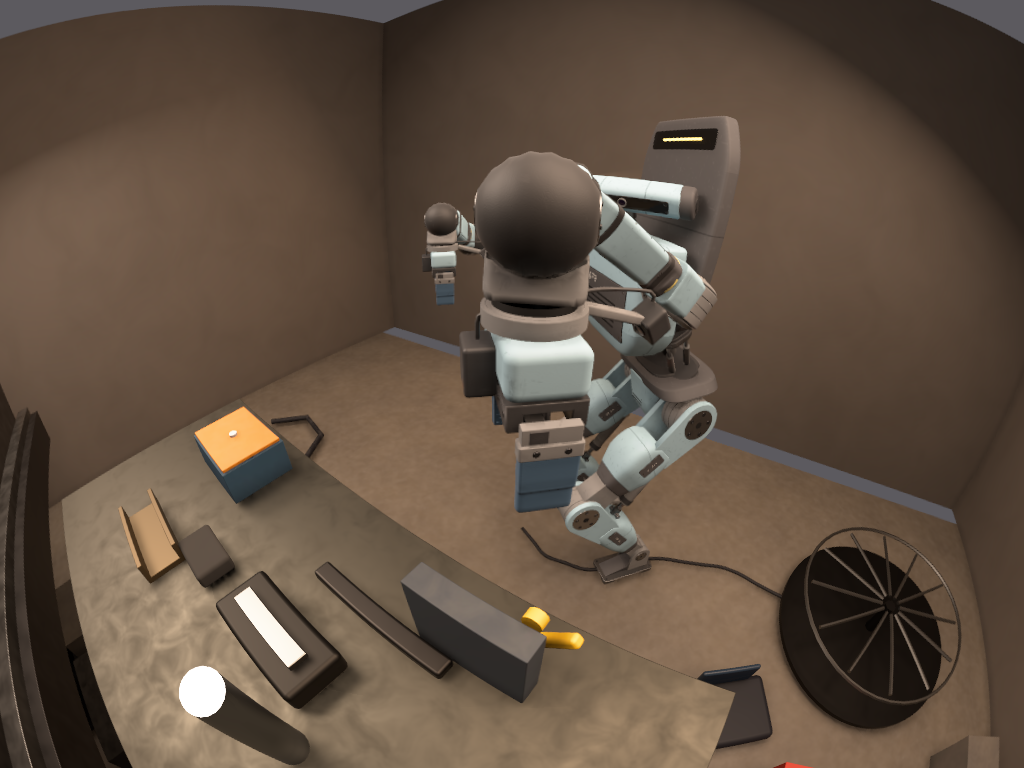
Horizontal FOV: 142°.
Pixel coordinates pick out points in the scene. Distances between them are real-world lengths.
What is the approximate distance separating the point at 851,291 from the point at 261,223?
3731mm

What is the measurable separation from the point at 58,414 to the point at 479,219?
9.995 ft

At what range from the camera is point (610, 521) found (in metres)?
1.279

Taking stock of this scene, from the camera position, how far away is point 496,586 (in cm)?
60.8

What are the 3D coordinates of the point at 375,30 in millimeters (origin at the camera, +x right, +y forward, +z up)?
(-1145, 2429, 2965)

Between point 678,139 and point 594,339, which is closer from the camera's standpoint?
point 678,139

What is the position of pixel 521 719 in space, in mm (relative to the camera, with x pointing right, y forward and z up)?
(12, 412, -436)

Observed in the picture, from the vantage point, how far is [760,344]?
2.078 meters

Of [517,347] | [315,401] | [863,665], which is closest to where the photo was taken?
[517,347]

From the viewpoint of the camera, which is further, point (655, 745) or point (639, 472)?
point (639, 472)

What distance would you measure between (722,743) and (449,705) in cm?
110.5

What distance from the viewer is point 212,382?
7.963ft

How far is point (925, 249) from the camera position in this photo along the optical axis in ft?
4.200

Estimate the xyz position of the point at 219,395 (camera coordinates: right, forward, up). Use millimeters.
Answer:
(-2144, 2500, -84)

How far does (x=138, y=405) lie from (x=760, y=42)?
4278 mm

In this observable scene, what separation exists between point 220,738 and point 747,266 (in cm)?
261.9

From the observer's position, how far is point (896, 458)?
1735 mm

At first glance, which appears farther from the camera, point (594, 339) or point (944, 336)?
point (594, 339)

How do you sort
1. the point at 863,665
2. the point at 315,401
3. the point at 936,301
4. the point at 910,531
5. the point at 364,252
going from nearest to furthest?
1. the point at 863,665
2. the point at 936,301
3. the point at 910,531
4. the point at 315,401
5. the point at 364,252

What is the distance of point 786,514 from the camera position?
68.95 inches

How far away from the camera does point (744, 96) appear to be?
60.85 inches

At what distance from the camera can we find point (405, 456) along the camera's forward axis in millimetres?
2195

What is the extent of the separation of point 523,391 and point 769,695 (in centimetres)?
161.3
